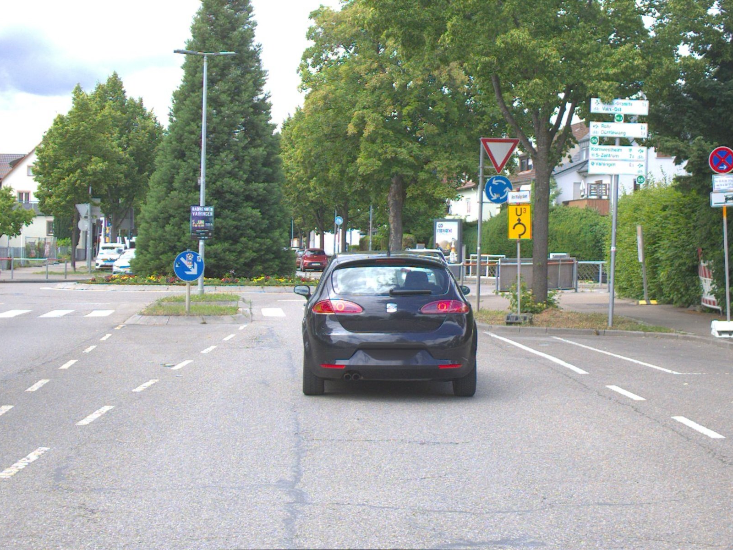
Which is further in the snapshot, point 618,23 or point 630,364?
point 618,23

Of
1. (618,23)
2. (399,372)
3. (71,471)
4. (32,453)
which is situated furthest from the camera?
(618,23)

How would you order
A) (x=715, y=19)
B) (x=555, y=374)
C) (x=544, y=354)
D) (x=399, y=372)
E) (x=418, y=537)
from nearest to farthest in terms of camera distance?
1. (x=418, y=537)
2. (x=399, y=372)
3. (x=555, y=374)
4. (x=544, y=354)
5. (x=715, y=19)

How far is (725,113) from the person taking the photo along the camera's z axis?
28.7m

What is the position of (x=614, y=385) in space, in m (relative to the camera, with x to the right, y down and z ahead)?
(2.75, 1.21, 17.43)

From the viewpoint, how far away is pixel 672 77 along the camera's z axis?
2850 centimetres

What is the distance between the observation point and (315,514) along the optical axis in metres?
8.98

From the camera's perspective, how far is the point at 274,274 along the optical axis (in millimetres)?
52978

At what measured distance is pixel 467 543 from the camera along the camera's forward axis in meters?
8.16

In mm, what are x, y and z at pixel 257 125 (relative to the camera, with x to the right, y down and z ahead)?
(-3791, -5154, 54617)

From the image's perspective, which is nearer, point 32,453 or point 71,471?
point 71,471

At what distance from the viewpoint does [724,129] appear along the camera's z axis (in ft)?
94.8

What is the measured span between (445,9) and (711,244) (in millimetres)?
7367

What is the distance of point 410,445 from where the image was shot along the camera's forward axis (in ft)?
39.7

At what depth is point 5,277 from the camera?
5575 centimetres

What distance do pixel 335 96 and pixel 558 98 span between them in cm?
4661

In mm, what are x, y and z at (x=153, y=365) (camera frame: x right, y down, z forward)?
(-2714, 1140, 19929)

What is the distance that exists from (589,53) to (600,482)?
1843 centimetres

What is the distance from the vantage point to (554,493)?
9.86 m

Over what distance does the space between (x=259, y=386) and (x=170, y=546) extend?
9127mm

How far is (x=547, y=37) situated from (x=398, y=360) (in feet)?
47.6

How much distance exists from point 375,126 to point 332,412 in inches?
2489
